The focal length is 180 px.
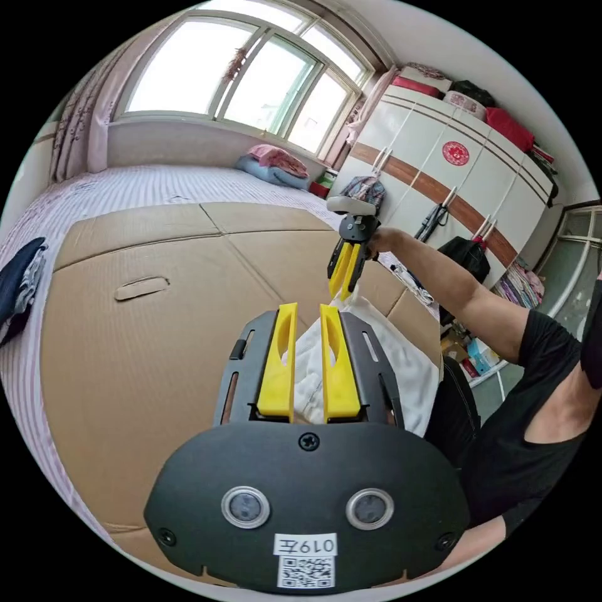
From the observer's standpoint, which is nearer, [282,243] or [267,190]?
[282,243]

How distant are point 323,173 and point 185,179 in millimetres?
2762

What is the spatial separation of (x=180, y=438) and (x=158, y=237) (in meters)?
0.566

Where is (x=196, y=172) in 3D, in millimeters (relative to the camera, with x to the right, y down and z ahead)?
(-992, -1234, 1177)

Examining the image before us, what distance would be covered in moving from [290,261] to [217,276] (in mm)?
278

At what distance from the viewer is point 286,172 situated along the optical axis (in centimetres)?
174.8

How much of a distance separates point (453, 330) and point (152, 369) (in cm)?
340.5

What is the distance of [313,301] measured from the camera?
53.0 cm

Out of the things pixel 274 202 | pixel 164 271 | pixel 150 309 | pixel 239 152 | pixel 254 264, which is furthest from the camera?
pixel 239 152

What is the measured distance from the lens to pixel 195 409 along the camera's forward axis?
8.67 inches

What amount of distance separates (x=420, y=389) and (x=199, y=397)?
50.7cm

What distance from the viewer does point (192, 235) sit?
51.3 cm

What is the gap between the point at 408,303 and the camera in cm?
84.5

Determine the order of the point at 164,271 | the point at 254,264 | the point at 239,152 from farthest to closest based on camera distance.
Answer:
the point at 239,152
the point at 254,264
the point at 164,271

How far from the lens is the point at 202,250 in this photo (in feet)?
1.590

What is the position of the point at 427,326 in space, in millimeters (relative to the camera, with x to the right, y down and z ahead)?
(641, 109, 780)

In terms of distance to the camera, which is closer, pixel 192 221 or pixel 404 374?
pixel 404 374

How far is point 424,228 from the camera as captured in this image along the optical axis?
205.1cm

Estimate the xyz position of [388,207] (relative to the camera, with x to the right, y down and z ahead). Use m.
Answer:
(1.324, -1.524, 2.320)

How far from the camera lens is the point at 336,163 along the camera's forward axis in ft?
9.230

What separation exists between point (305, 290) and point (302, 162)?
2.954m

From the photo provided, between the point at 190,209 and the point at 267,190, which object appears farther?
the point at 267,190

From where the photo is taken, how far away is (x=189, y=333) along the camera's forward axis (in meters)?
0.303
